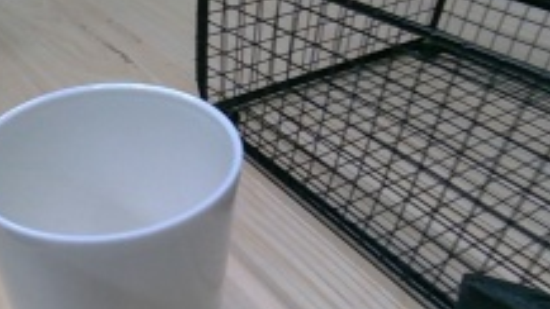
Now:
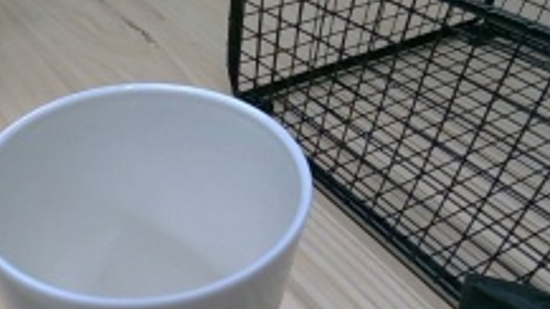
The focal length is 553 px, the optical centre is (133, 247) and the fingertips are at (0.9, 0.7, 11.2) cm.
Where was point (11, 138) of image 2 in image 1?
[0, 125]
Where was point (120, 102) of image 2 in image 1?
[91, 97]
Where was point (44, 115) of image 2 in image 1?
[29, 108]
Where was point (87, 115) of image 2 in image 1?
[64, 109]
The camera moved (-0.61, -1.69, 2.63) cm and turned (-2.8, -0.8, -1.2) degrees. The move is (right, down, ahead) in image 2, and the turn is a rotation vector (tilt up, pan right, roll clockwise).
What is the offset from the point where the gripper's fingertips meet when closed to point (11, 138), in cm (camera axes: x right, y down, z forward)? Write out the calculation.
Same point in image 1: (0, 125)
Lens distortion: small
Corrected for the turn = (0, 125) rotated by (2.8, 0.8, 1.2) degrees = (9, 94)
Disparity in y = 94 − 138 = -44 px
Pixels from centre = 94 − 247 = -153 px
Depth = (focal length × move down − pixels from centre × move ahead) / disparity = (553 × (-1.69) − (-153) × 2.63) / (-44) = (-934.57 − (-402.39)) / (-44) = -532.18 / (-44) = 12.1 cm
Right of the camera = (x − centre x) × depth / focal length = (11 − 133) × 12.1 / 553 = -2.7 cm
Down from the camera = (y − centre y) × depth / focal length = (138 − 247) × 12.1 / 553 = -2.4 cm
Offset = (right, down, depth) − fingertips = (-2.7, -2.4, 12.1) − (0.9, 0.7, 11.2) = (-3.6, -3.1, 0.9) cm
Is that point where the fingertips would close? no
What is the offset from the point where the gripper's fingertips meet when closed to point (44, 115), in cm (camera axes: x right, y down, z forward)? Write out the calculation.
Same point in image 1: (29, 108)
Lens distortion: small
Corrected for the turn = (29, 108) rotated by (2.8, 0.8, 1.2) degrees = (39, 77)
Disparity in y = 77 − 115 = -38 px
Pixels from centre = 77 − 247 = -170 px
Depth = (focal length × move down − pixels from centre × move ahead) / disparity = (553 × (-1.69) − (-170) × 2.63) / (-38) = (-934.57 − (-447.1)) / (-38) = -487.47 / (-38) = 12.8 cm
Right of the camera = (x − centre x) × depth / focal length = (44 − 133) × 12.8 / 553 = -2.1 cm
Down from the camera = (y − centre y) × depth / focal length = (115 − 247) × 12.8 / 553 = -3.1 cm
Offset = (right, down, depth) − fingertips = (-2.1, -3.1, 12.8) − (0.9, 0.7, 11.2) = (-3.0, -3.8, 1.6) cm
Is that point where the fingertips would close? no
